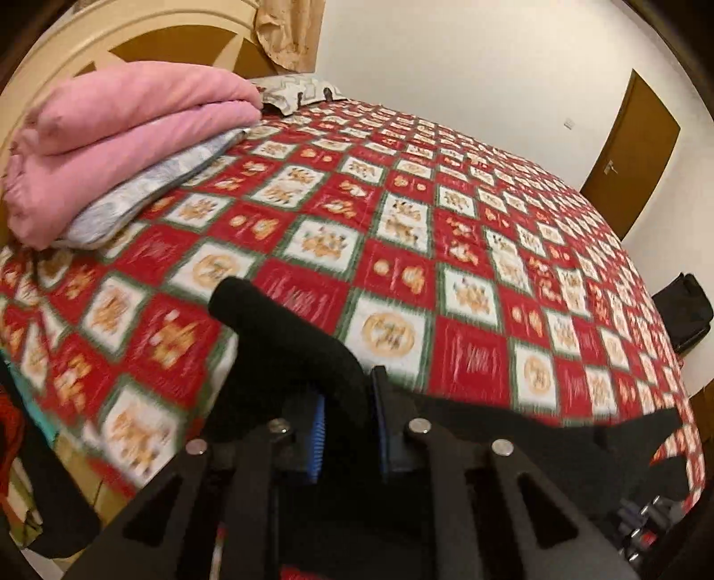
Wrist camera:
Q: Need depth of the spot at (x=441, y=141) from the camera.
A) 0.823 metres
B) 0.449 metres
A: A
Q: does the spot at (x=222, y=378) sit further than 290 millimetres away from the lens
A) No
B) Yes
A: A
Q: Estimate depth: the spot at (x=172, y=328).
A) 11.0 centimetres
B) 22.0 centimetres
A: B
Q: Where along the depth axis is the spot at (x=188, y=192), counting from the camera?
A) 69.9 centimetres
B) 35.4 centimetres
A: B
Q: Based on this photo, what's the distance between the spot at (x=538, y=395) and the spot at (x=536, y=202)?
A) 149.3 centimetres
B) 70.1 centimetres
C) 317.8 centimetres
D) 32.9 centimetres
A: B
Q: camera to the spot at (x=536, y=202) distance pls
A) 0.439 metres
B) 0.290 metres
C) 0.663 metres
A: C
